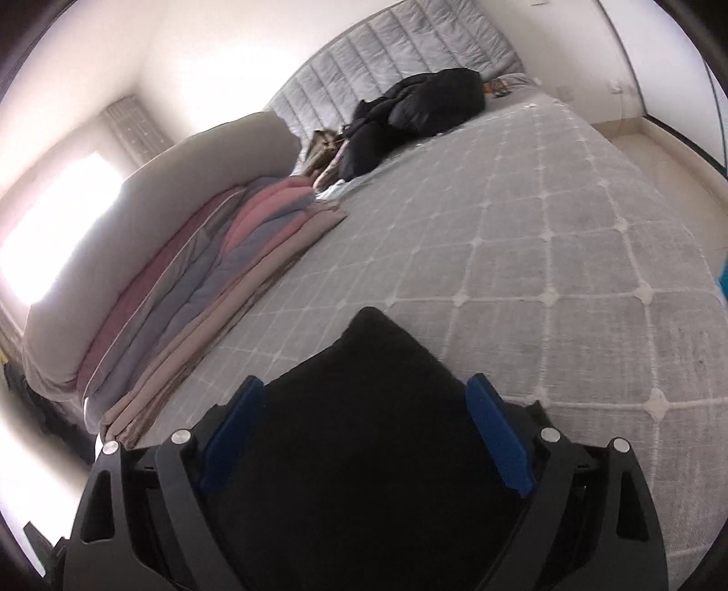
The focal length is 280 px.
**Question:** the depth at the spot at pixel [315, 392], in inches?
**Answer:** 7.7

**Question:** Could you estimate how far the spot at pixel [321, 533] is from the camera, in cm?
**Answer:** 11.3

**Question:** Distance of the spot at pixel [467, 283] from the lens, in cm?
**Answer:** 22.1

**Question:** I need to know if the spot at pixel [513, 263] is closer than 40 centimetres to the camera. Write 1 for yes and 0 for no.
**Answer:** 1

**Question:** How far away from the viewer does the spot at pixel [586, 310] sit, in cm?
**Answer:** 13.7

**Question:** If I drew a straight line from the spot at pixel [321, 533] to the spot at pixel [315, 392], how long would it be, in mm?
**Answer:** 103

